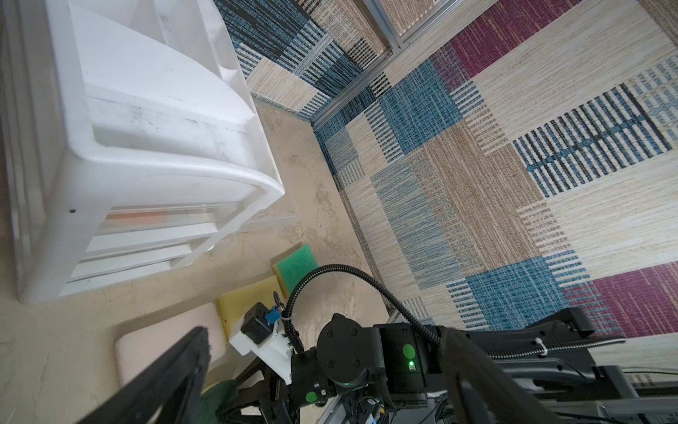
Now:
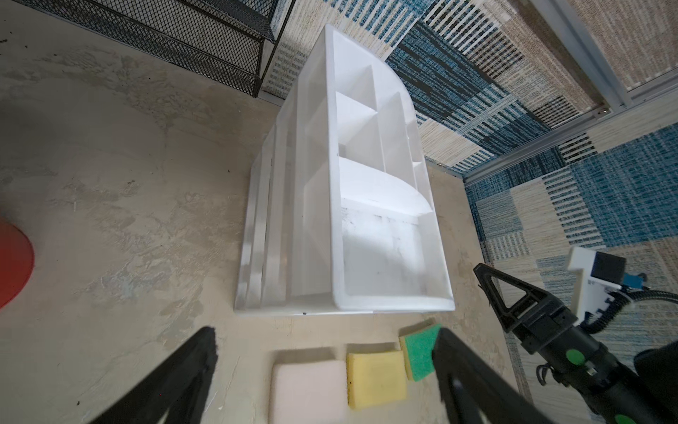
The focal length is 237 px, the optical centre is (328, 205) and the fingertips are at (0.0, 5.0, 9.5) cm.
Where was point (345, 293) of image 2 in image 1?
[95, 141]
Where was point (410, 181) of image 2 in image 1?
[212, 70]
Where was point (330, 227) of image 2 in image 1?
[55, 68]
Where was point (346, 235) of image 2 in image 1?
[144, 133]
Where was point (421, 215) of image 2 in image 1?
[247, 122]
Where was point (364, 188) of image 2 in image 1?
[149, 74]
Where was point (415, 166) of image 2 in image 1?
[226, 72]
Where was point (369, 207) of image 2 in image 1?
[177, 111]
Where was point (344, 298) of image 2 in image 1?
[92, 146]
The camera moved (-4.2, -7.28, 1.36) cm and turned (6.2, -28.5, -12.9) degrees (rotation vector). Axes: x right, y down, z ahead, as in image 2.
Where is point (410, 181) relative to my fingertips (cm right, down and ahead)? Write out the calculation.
Same point in image 1: (212, 70)
Lens distortion: small, but non-square pixels can throw off triangulation
Depth by eye ≈ 24.8 cm
Right of the camera = (x - centre x) × depth / focal length = (410 - 328) × 24.8 / 237 = 8.6 cm
Down from the camera = (y - centre y) × depth / focal length = (181 - 205) × 24.8 / 237 = -2.5 cm
Offset = (right, down, depth) - fingertips = (8.6, -2.5, 24.8) - (0.0, 5.0, 9.5) = (8.6, -7.5, 15.3) cm
If I closed now, would that point be between the fingertips? no
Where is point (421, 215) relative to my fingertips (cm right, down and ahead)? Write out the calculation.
Same point in image 1: (247, 122)
Lens distortion: small, but non-square pixels can throw off triangulation
Depth by eye ≈ 27.1 cm
Right of the camera ≈ 10.7 cm
Down from the camera ≈ 1.0 cm
Offset = (right, down, depth) - fingertips = (10.7, 1.0, 27.1) - (0.0, 5.0, 9.5) = (10.7, -4.0, 17.6) cm
If I closed now, would that point be between the fingertips? no
